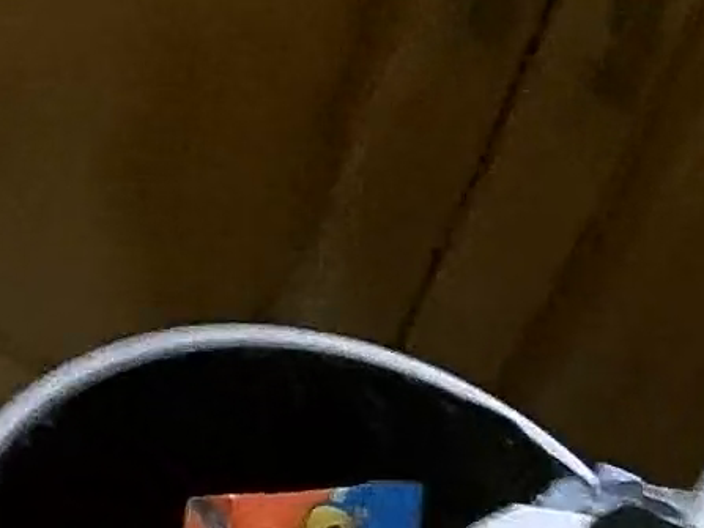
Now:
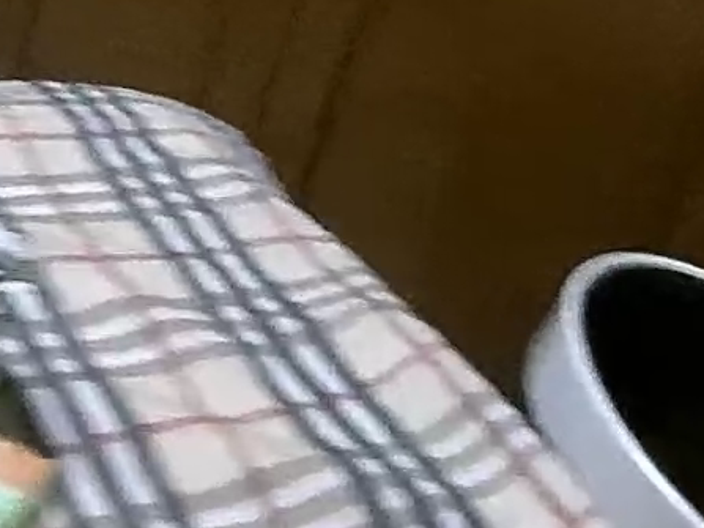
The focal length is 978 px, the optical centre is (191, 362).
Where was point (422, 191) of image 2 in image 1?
[46, 167]
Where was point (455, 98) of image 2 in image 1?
[59, 52]
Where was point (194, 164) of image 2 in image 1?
out of view
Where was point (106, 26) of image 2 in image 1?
out of view
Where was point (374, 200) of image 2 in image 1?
out of view
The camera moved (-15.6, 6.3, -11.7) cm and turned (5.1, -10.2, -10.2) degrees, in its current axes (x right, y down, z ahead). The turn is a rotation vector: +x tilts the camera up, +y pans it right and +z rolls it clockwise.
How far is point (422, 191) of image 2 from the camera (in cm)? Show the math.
In image 1: (46, 167)
Lens distortion: too large to triangulate
Depth by eye ≈ 79.5 cm
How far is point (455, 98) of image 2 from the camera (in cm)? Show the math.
In image 1: (59, 52)
Lens distortion: too large to triangulate
Depth by eye ≈ 73.9 cm
